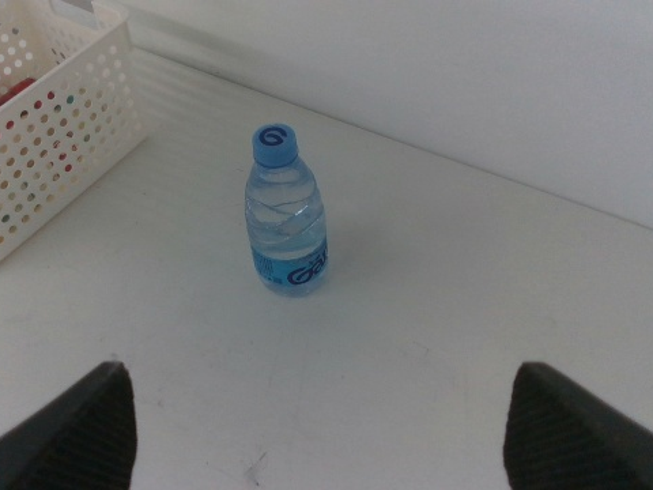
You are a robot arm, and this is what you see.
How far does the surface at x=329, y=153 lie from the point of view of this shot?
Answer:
Around 65.3 centimetres.
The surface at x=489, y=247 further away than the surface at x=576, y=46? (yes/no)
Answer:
Yes
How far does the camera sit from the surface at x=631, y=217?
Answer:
Somewhere near 60.0 centimetres.
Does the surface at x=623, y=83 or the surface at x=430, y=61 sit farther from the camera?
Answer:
Looks like the surface at x=430, y=61.
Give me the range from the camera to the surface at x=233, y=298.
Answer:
I'd say 54.2 centimetres.
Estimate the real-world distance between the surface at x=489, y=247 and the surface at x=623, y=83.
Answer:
That's roughly 17.4 centimetres.
